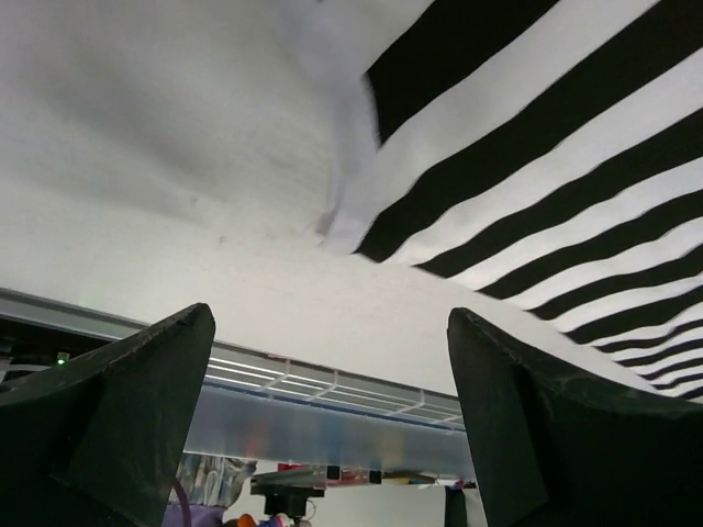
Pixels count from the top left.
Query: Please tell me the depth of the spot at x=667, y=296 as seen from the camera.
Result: Approx. 210 mm
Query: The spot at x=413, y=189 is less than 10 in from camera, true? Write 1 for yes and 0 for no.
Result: 1
